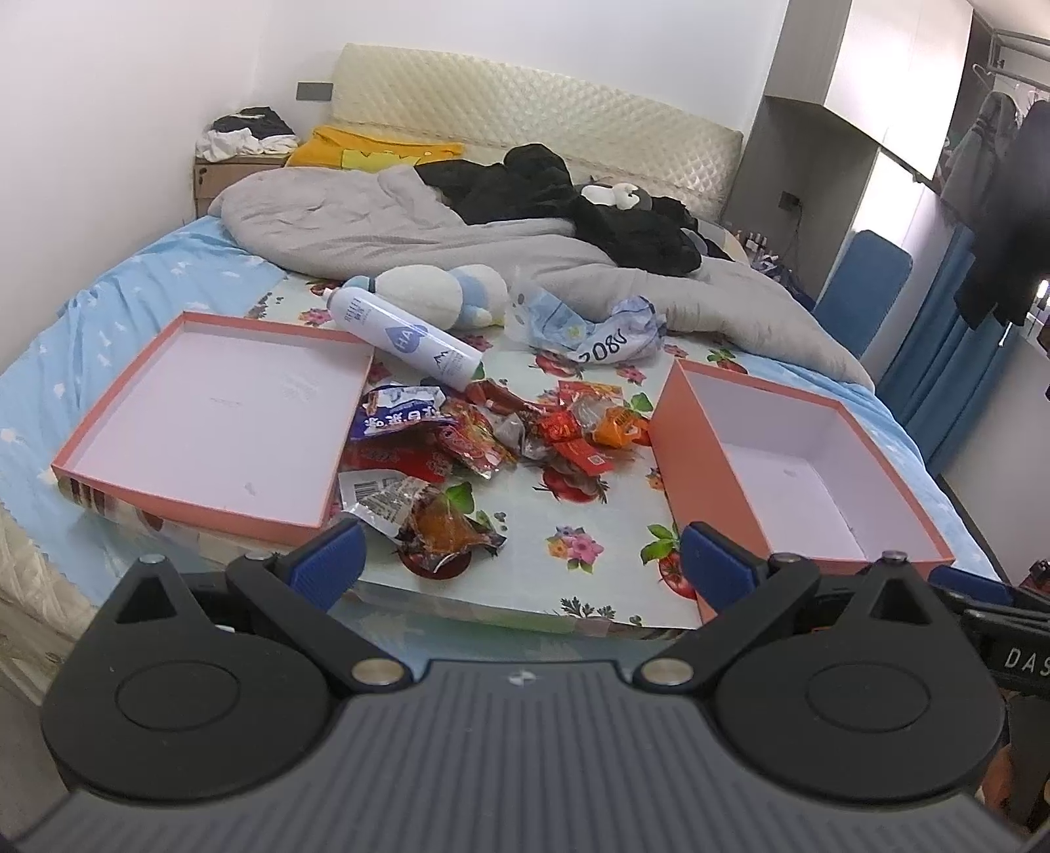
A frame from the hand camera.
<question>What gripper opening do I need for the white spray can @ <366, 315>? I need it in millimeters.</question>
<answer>57 mm</answer>
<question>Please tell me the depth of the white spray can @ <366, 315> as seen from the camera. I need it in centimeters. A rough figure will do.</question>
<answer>60 cm</answer>
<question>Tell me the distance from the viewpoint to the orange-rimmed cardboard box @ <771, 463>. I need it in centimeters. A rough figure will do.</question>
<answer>68 cm</answer>
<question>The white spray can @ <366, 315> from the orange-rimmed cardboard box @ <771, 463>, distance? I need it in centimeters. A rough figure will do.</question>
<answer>62 cm</answer>
